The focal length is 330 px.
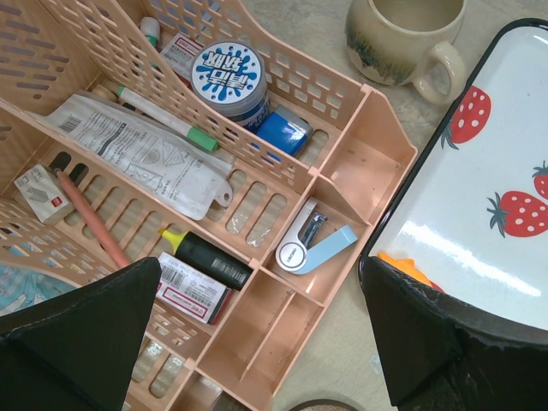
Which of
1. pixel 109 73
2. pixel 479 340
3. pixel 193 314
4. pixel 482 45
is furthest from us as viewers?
pixel 482 45

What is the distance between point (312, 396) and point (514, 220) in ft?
0.84

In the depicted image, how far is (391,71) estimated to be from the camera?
0.31 meters

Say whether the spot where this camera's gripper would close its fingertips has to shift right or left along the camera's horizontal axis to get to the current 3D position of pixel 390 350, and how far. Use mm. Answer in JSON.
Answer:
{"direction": "right", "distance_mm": 47}

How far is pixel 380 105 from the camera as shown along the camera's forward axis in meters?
0.27

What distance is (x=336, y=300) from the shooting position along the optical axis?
0.31 m

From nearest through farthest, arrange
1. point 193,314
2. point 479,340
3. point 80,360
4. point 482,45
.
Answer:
point 479,340 → point 80,360 → point 193,314 → point 482,45

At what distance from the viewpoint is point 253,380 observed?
0.26m

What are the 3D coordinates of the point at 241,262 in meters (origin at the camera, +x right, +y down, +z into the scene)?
(-0.034, 0.050, 0.308)

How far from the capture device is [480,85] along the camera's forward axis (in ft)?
1.15

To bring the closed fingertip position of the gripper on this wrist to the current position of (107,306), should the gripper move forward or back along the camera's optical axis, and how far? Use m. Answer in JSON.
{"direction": "back", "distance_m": 0.045}

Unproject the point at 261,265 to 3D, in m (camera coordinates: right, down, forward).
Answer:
(-0.012, 0.040, 0.235)

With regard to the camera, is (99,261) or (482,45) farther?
(482,45)

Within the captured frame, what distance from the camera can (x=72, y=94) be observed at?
1.083ft

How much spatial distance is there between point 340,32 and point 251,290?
0.969ft

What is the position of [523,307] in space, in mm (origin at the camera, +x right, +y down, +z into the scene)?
(228, 92, 306)

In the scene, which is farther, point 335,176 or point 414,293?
point 335,176

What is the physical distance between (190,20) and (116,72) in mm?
88

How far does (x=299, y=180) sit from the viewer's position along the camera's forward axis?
0.29 meters

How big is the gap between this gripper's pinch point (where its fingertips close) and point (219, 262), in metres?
0.16

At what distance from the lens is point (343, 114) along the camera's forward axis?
0.31 metres

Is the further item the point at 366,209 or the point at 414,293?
the point at 366,209

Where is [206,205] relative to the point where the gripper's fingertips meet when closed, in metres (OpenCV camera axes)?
(-0.057, -0.027, 0.155)

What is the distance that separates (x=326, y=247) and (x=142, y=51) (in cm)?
19.9

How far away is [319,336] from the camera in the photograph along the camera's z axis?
1.011ft

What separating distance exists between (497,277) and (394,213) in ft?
0.37

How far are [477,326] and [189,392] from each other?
29.2 centimetres
